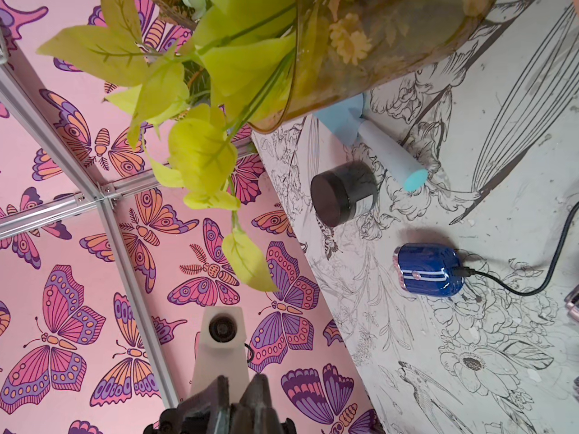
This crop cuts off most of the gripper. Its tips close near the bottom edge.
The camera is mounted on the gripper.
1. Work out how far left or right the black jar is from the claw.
Roughly 10.9 cm right.
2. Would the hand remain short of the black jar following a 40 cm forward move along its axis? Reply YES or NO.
NO
